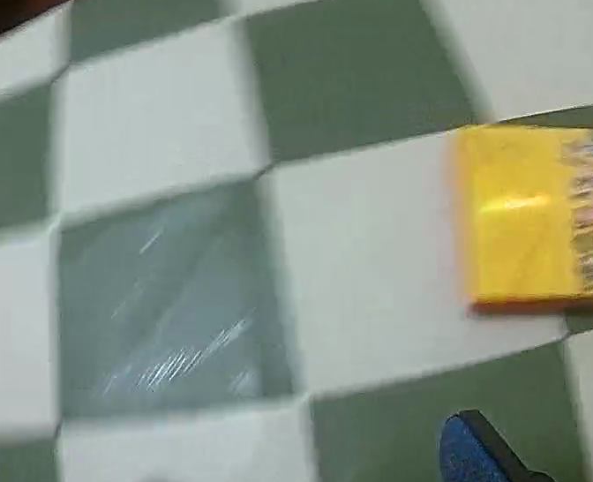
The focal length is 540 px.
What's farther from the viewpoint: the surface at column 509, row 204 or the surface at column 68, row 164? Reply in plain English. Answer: The surface at column 68, row 164 is further.
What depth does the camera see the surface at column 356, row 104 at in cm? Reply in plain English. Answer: 19.6 cm from the camera.
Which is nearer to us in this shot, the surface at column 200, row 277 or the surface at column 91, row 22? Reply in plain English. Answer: The surface at column 200, row 277, it seems.
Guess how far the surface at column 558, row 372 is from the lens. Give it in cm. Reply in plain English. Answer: Around 15.1 cm.
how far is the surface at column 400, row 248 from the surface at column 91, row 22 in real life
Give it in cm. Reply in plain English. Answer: 18.0 cm
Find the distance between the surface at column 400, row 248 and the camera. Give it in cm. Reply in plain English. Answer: Roughly 17.3 cm.
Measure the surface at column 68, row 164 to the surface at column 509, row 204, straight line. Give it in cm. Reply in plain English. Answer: About 16.5 cm apart.
